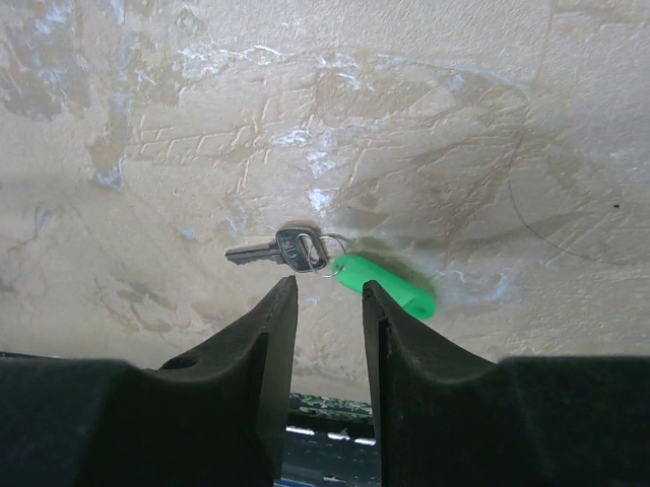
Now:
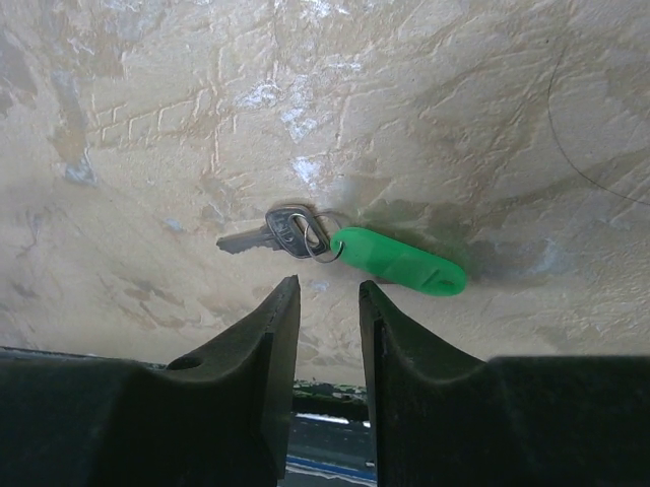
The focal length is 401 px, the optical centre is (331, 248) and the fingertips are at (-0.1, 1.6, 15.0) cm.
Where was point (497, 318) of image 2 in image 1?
[457, 336]
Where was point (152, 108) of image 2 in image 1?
[196, 133]
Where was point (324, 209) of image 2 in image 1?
[329, 233]
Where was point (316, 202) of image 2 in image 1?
[323, 227]
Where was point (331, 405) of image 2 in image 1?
[298, 417]
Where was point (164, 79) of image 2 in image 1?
[213, 113]
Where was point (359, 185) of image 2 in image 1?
[361, 217]
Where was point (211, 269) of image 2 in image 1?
[213, 277]
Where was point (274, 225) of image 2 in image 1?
[282, 242]
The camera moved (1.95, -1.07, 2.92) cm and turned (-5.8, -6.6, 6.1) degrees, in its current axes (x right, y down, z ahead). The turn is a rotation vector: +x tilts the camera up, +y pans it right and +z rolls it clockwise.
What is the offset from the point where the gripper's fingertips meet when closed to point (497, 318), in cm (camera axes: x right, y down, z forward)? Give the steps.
Same point in image 1: (457, 336)
Lens distortion: small
With the camera's turn undone = (457, 336) rotated by (5.8, 6.6, -6.1) degrees = (514, 281)
Disparity in y = 281 - 318 = -37 px
Pixels from centre = 281 - 248 = 33 px
Depth = (focal length · move down - pixels from centre · move ahead) / disparity = (401 · (-1.07) - 33 · 2.92) / (-37) = (-429.07 - 96.36) / (-37) = -525.43 / (-37) = 14.2 cm
Right of the camera = (x - centre x) · depth / focal length = (497 - 331) · 14.2 / 401 = 5.9 cm
Down from the camera = (y - centre y) · depth / focal length = (318 - 248) · 14.2 / 401 = 2.5 cm
From the fingertips = (right, down, depth) - fingertips = (5.9, 2.5, 14.2) - (-0.1, 1.6, 15.0) = (6.0, 0.9, -0.8) cm
Between the fingers? no
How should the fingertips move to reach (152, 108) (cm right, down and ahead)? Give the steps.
Same point in image 1: (196, 133)
Lens distortion: small
With the camera's turn undone = (196, 133) rotated by (5.8, 6.6, -6.1) degrees = (229, 105)
Disparity in x = 229 - 152 = 77 px
Pixels from centre = 229 - 331 = -102 px
Depth = (focal length · move right - pixels from centre · move ahead) / disparity = (401 · 1.95 - (-102) · 2.92) / 77 = (781.95 - (-297.84)) / 77 = 1079.79 / 77 = 14.0 cm
Right of the camera = (x - centre x) · depth / focal length = (152 - 331) · 14.0 / 401 = -6.2 cm
Down from the camera = (y - centre y) · depth / focal length = (108 - 248) · 14.0 / 401 = -4.9 cm
From the fingertips = (right, down, depth) - fingertips = (-6.2, -4.9, 14.0) - (-0.1, 1.6, 15.0) = (-6.1, -6.5, -1.0) cm
Between the fingers? no
